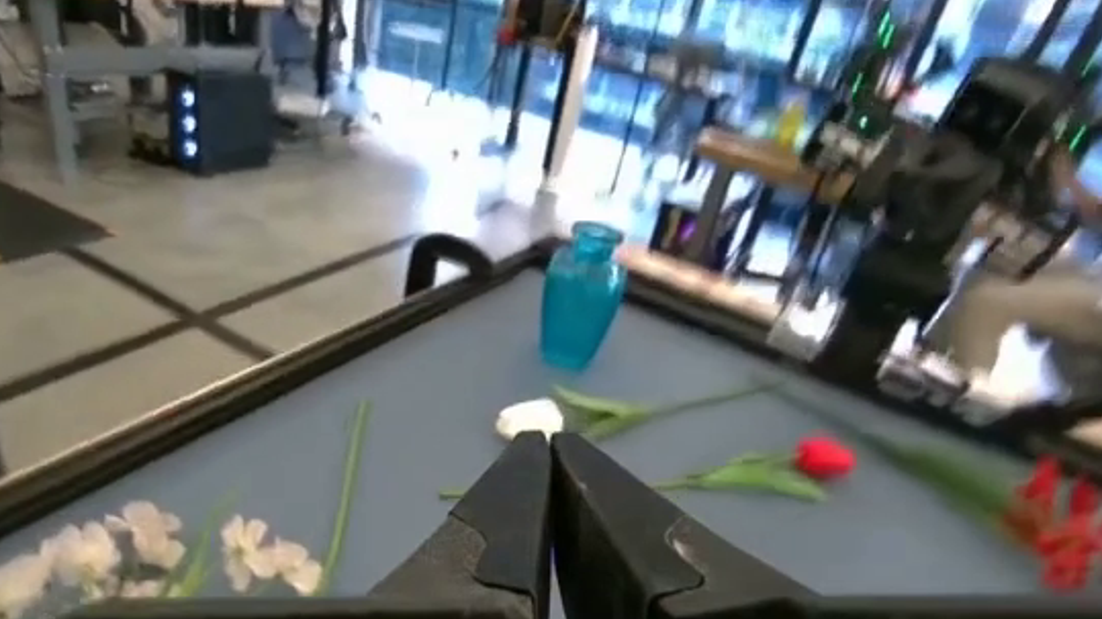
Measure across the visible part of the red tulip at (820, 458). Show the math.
Actual size ≈ 4.5 cm
Edge pixels: (796, 458), (853, 458)
Size in pixels = 853 − 796 = 57 px
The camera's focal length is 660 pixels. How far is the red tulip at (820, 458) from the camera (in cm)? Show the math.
Distance = focal length × actual size ÷ size in pixels = 660 × 4.5 ÷ 57 = 52.1 cm
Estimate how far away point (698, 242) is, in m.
1.994
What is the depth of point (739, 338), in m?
0.709
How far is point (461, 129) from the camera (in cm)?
451.1
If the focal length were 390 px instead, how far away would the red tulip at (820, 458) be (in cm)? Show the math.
Distance = focal length × actual size ÷ size in pixels = 390 × 4.5 ÷ 57 = 30.8 cm
